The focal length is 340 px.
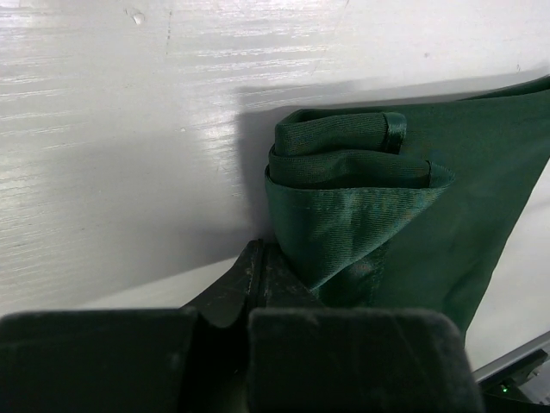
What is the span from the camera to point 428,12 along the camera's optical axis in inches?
5.02

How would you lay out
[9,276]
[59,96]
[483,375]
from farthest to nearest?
[483,375], [9,276], [59,96]

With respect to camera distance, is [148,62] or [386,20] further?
[386,20]

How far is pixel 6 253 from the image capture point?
10.9 centimetres

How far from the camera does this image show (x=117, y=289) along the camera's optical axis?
134mm

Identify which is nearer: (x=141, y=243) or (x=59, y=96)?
(x=59, y=96)

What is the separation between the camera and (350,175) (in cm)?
11.5

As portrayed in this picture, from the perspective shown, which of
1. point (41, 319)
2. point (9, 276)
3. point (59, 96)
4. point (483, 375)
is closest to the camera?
point (41, 319)

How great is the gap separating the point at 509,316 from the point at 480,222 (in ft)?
0.70

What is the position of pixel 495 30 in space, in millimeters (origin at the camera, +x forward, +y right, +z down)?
(145, 95, -76)

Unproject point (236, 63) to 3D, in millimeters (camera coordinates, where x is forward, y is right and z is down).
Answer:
(109, -12, -46)

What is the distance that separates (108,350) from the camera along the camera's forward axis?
0.03 meters

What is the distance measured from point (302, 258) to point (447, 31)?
10.8cm

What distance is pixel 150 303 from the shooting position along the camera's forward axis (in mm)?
144

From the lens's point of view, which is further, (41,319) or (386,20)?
(386,20)

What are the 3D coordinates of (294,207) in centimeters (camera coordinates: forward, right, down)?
(11.3, 0.6, 0.0)

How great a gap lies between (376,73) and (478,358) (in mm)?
393

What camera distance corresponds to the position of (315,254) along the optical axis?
0.12 meters

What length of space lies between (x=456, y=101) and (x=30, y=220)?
17.5 centimetres

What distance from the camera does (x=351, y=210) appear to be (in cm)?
11.1

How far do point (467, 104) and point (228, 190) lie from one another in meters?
0.12

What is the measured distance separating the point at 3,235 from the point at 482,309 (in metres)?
0.35

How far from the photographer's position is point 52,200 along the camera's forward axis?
0.351ft
